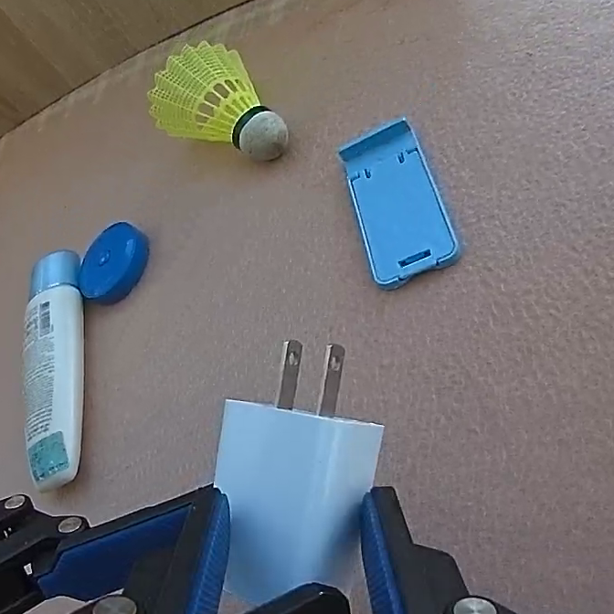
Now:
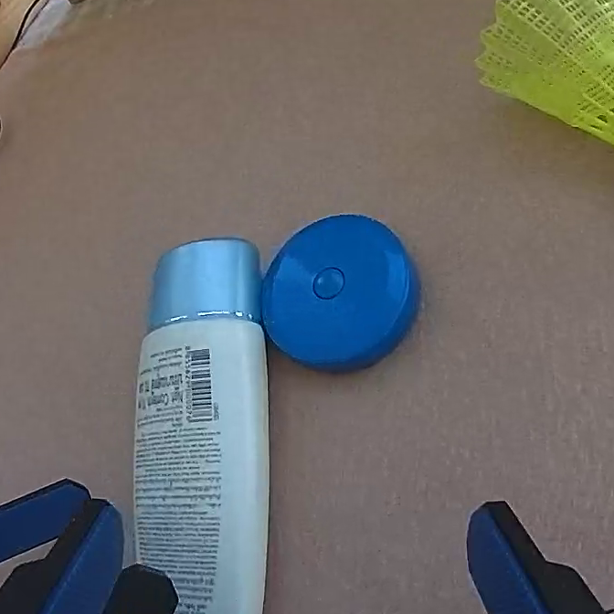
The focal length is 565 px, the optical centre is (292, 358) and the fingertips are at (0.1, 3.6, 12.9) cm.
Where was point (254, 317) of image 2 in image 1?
[73, 284]
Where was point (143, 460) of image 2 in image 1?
[24, 365]
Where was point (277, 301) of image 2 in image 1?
[84, 275]
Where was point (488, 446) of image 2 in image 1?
[178, 312]
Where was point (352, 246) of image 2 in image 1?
[115, 238]
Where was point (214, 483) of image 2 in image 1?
[51, 360]
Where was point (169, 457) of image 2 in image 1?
[33, 357]
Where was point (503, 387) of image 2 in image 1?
[186, 282]
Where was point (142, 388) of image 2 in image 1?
[24, 332]
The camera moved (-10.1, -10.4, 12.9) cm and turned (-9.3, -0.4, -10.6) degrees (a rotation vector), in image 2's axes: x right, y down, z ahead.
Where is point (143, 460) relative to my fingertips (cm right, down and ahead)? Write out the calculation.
Same point in image 1: (24, 365)
Lens distortion: large, but it has little effect on this depth
Without the rotation = (24, 365) rotated by (9.3, 0.4, 10.6) degrees = (36, 223)
Disparity in y = 223 − 460 = -237 px
Pixels from centre = 223 − 358 = -135 px
Depth = (focal length × move down − pixels from centre × move ahead) ÷ disparity = (565 × (-10.4) − (-135) × 12.9) ÷ (-237) = (-5876 − (-1741.5)) ÷ (-237) = -4134.5 ÷ (-237) = 17.4 cm
Right of the camera ≈ -4.8 cm
Down from the camera ≈ 3.3 cm
Offset = (right, down, depth) − fingertips = (-4.8, 3.3, 17.4) − (0.1, 3.6, 12.9) = (-4.9, -0.3, 4.5) cm
Between the fingers? no
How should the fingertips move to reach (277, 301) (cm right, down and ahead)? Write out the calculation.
Same point in image 1: (84, 275)
Lens distortion: too large to triangulate
Depth by eye ≈ 17.8 cm
Right of the camera = (x − centre x) × depth ÷ focal length = (277 − 292) × 17.8 ÷ 565 = -0.5 cm
Down from the camera = (y − centre y) × depth ÷ focal length = (301 − 358) × 17.8 ÷ 565 = -1.8 cm
Offset = (right, down, depth) − fingertips = (-0.5, -1.8, 17.8) − (0.1, 3.6, 12.9) = (-0.6, -5.4, 4.9) cm
Between the fingers? no
